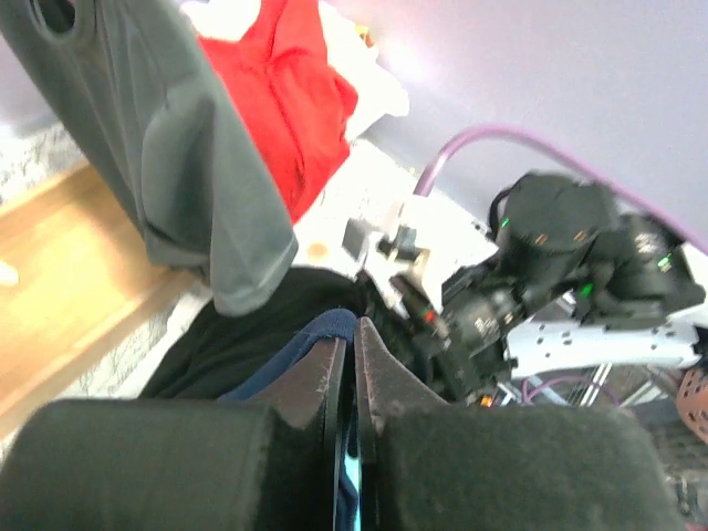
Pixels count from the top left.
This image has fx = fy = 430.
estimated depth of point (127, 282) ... 61 cm
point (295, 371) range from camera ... 10 cm
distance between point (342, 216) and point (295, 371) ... 65 cm
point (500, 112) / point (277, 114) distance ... 35 cm
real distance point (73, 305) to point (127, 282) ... 7 cm
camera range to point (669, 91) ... 51 cm
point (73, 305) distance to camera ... 58 cm
